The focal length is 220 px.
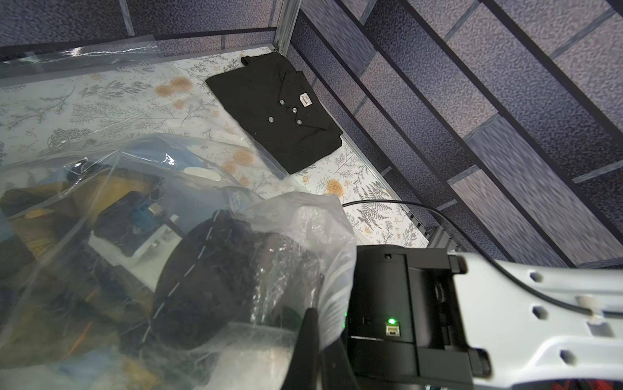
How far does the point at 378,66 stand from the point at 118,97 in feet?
1.82

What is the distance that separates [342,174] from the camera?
556 mm

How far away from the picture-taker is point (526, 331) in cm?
10.7

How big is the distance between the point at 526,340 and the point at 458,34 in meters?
0.50

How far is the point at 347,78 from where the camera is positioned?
2.018 feet

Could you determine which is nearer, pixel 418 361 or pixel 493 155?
pixel 418 361

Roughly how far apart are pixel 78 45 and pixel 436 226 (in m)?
0.88

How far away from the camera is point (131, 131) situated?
0.38 metres

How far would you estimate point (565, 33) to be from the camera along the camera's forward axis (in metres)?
0.34

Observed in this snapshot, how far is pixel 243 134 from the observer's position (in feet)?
1.57

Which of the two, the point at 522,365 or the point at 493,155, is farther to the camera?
the point at 493,155

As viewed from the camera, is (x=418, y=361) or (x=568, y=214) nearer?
(x=418, y=361)

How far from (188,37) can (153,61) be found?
10.4 centimetres

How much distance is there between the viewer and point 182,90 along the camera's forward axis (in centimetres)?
46.0

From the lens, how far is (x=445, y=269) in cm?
12.6

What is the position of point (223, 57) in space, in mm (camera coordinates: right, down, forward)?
(-228, -319, 549)

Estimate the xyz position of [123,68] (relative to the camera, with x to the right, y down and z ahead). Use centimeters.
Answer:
(-37.2, -22.6, 42.4)
